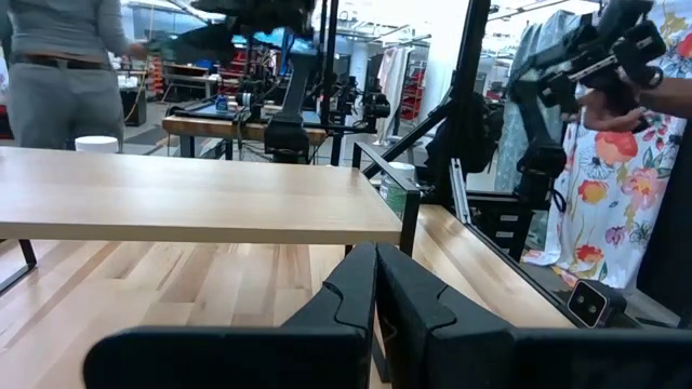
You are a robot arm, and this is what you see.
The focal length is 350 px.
From where the camera stands, is pixel <82, 172> or pixel <194, 214> closer? Format: JSON Answer: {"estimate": "pixel <194, 214>"}
Is pixel <470, 32> or pixel <130, 246> the nearer one? Format: JSON Answer: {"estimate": "pixel <130, 246>"}
Measure the straight-line distance from pixel <194, 214> to pixel <609, 320>. [inches] Format: JSON Answer: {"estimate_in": 17.8}
How far from pixel <82, 172> is pixel <470, 32> (inches)? Format: JSON Answer: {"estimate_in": 27.6}
I'd like to know the distance between pixel <400, 159> and pixel <446, 109>. [inches] Format: JSON Answer: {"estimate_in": 6.1}
